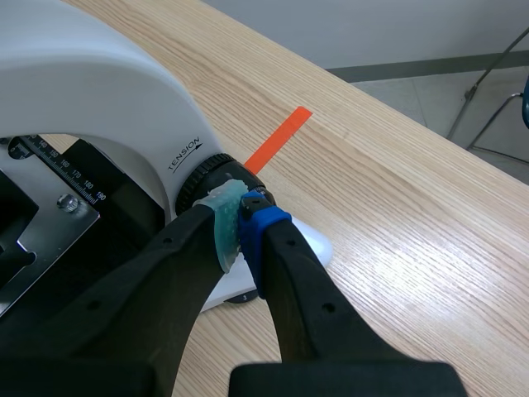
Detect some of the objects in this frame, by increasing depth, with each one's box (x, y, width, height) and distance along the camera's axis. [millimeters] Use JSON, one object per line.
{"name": "orange tape strip", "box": [245, 107, 67, 68], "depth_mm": 414}
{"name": "metal chair", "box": [446, 27, 83, 114], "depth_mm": 1382}

